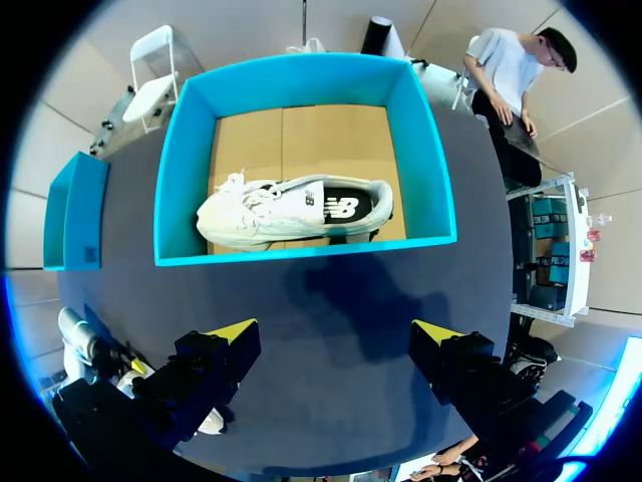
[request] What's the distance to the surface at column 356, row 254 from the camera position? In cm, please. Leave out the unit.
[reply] 35.4
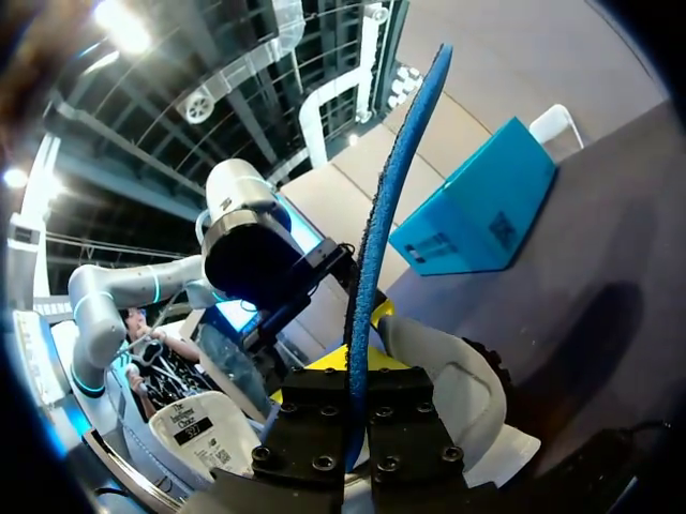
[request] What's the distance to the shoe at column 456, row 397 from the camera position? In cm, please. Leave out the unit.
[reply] 8.6
